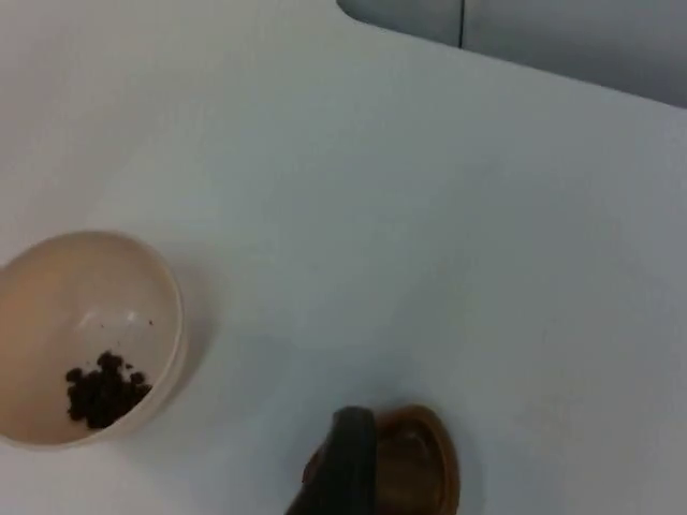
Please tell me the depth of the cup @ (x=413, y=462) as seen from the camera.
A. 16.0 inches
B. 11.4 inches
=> A.
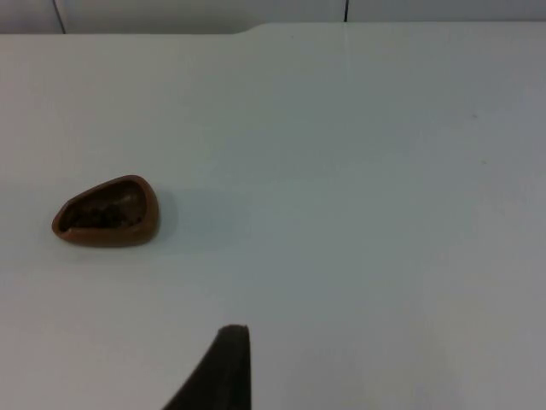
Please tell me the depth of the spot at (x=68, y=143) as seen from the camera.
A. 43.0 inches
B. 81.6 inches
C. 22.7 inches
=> C.
